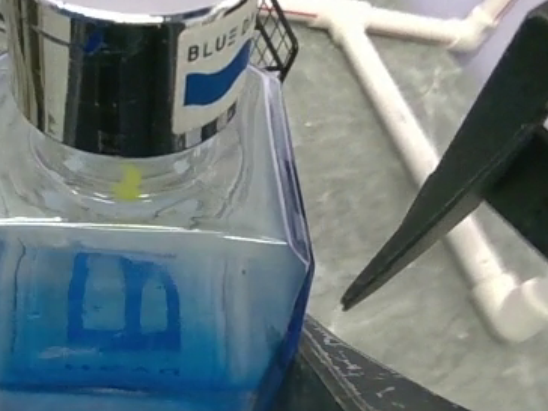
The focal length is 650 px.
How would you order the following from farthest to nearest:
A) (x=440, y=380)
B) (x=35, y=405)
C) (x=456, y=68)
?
1. (x=456, y=68)
2. (x=440, y=380)
3. (x=35, y=405)

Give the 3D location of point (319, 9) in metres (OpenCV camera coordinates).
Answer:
(0.044, -0.202, 0.696)

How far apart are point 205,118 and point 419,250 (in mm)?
182

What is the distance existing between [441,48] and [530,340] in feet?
1.258

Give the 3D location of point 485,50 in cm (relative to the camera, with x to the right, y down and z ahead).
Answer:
(24.0, -18.0, 81.8)

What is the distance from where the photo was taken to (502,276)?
537mm

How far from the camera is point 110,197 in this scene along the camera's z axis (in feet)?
0.298

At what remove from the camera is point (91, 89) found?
0.080m

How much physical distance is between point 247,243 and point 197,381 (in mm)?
24

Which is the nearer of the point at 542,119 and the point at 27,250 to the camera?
the point at 27,250

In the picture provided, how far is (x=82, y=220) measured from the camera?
0.089 metres

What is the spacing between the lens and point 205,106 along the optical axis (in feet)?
0.288

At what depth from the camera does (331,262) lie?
1.675 ft

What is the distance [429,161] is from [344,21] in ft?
0.622

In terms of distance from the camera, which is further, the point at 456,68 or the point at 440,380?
the point at 456,68

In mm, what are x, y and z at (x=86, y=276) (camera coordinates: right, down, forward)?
(-27, 10, 91)

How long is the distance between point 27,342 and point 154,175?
0.032m

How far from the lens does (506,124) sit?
22.9 cm

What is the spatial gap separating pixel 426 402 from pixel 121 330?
0.043 m

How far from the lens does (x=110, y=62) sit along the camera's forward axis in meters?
0.077

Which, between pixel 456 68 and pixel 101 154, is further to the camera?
pixel 456 68

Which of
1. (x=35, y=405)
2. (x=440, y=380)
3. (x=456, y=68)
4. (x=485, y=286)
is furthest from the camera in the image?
(x=456, y=68)

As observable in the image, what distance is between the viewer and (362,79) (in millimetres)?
670
